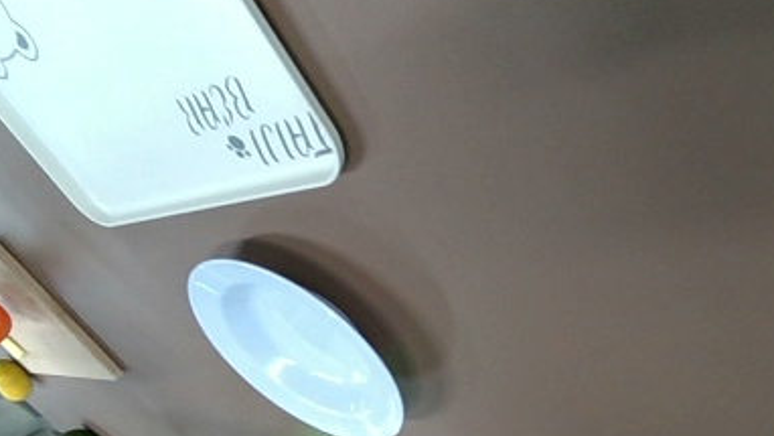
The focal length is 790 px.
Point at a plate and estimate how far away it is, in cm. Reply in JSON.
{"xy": [286, 341], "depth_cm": 70.9}
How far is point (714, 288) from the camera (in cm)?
42.0
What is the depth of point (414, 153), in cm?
47.0
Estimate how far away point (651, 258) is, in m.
0.429
